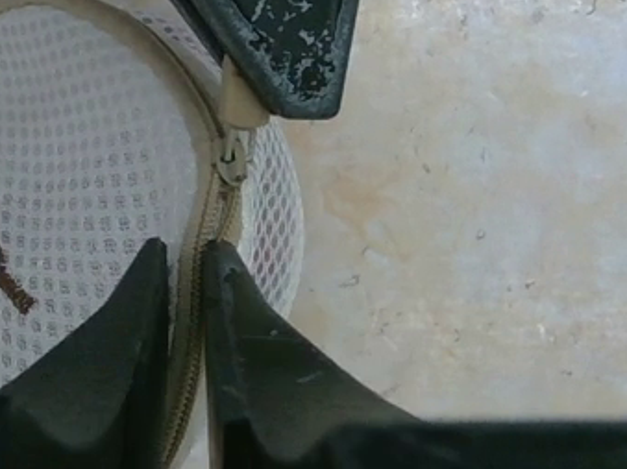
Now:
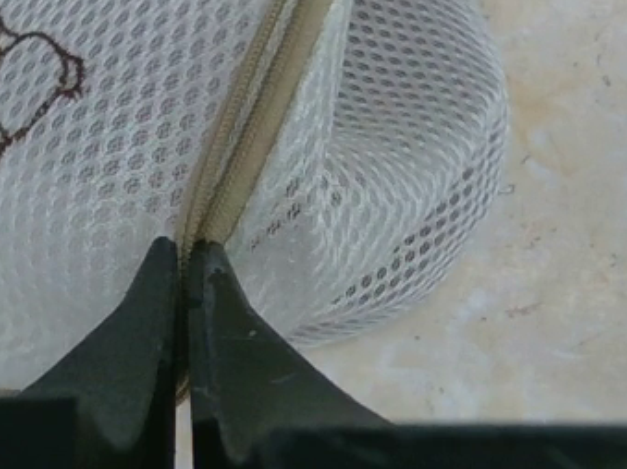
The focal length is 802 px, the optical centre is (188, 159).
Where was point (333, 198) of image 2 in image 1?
hidden
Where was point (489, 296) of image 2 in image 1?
hidden
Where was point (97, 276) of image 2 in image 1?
out of view
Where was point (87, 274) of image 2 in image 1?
out of view
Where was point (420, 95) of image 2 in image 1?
hidden
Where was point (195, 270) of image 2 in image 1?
on the gripper
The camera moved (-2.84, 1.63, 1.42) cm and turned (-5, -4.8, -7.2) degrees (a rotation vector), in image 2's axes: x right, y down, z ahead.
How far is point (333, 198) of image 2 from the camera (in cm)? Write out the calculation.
Same point in image 1: hidden, so can't triangulate
Estimated depth ≈ 15.8 cm
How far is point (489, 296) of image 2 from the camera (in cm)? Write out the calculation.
Same point in image 1: hidden, so can't triangulate
Estimated depth ≈ 26.0 cm
